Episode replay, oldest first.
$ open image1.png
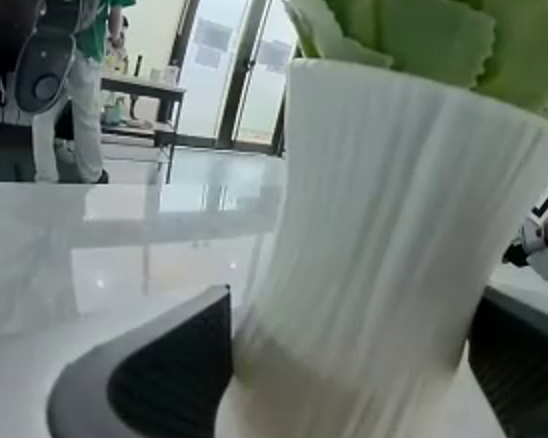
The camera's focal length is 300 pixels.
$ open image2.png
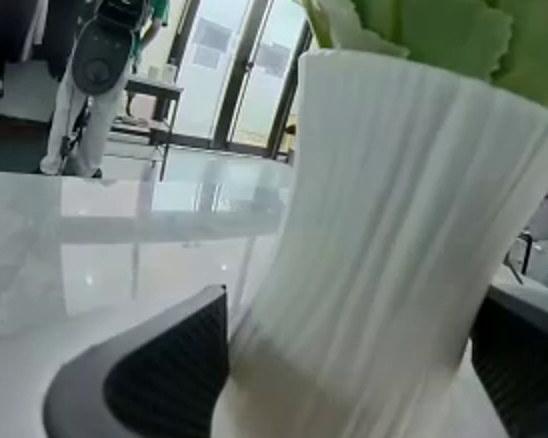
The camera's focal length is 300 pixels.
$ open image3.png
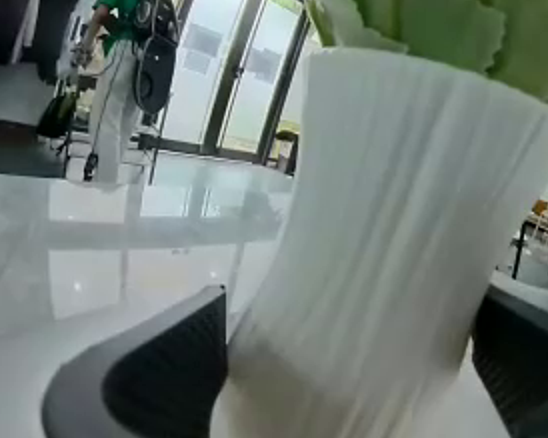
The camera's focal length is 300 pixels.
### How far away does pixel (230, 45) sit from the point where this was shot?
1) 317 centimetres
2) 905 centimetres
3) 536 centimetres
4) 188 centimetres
1

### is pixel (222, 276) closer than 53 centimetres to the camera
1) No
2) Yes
2

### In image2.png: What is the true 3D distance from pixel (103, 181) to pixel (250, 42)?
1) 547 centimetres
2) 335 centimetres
2

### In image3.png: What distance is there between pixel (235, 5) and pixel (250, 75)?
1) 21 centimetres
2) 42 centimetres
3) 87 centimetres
3

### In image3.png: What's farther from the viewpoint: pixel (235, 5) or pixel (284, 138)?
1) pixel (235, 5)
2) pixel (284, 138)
2

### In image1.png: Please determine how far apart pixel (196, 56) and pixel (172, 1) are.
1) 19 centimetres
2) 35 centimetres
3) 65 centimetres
3

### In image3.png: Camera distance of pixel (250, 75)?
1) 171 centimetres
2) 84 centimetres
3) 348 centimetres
3

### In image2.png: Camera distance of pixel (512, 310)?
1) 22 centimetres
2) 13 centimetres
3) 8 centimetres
3

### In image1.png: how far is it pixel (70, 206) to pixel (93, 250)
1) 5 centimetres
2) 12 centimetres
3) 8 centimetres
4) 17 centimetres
2

